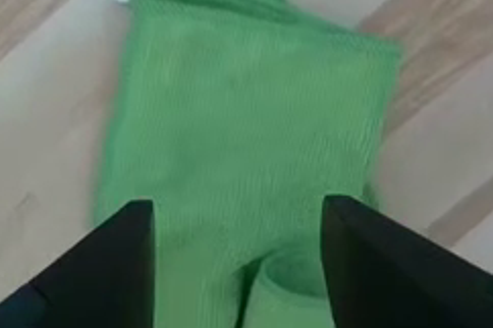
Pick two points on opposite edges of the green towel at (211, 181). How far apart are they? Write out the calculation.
Real span ~ 11.0 cm
Endpoints: (102, 176), (364, 190)
Apparent span = sqrt((364 - 102)**2 + (190 - 176)**2) = 262 px
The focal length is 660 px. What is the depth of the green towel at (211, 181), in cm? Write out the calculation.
Distance from the camera = focal length * real span / apparent span = 660 * 11.0 / 262 = 27.7 cm
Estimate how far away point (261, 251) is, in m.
0.266
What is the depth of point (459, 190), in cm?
29.0
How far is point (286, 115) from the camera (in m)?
0.273
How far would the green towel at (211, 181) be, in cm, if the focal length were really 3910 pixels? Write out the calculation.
Distance from the camera = focal length * real span / apparent span = 3910 * 11.0 / 262 = 164.2 cm
